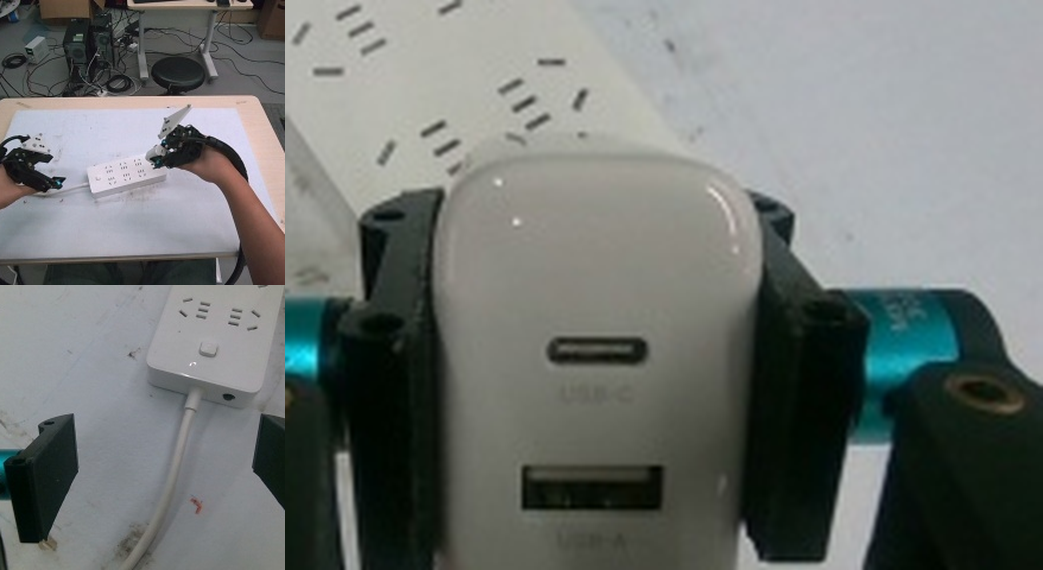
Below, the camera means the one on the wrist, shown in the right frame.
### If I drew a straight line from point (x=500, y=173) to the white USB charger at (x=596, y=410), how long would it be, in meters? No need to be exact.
Roughly 0.03 meters in a straight line.

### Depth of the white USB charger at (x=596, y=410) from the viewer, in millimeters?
About 94 millimeters.

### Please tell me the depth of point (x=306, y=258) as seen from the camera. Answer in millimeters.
Approximately 230 millimeters.

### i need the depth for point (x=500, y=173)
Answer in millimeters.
I'd say 90 millimeters.

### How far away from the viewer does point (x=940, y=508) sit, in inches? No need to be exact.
Its depth is about 3 inches.

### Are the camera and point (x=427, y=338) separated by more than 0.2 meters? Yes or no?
no

